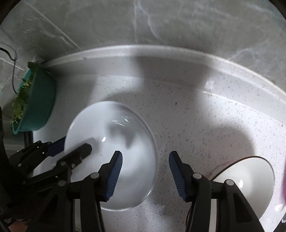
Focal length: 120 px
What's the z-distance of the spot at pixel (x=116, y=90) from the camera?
19.1 centimeters
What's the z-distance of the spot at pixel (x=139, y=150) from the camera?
14.4 centimeters
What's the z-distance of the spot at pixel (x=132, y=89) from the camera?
18.3 centimeters
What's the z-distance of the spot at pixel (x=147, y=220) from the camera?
13.7 centimeters
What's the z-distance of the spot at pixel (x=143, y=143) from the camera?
14.2 centimeters
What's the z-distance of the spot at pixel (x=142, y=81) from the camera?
18.1 centimeters
